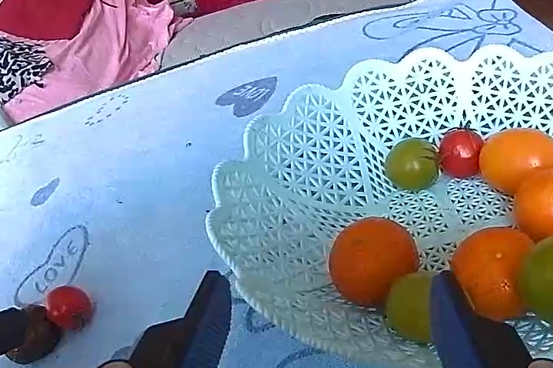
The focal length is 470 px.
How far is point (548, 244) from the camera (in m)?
0.148
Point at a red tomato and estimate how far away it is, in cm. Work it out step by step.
Pixel: (461, 144)
Edge pixels: (460, 128), (460, 178)
Size in the image = 178 - 128 = 50 px
True size ~ 2.7 cm
Distance = focal length * true size / size in the image = 470 * 2.7 / 50 = 25.4 cm
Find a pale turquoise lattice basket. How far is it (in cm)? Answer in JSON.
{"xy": [312, 175], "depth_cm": 25.6}
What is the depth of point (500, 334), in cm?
8.8
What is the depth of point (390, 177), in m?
0.258
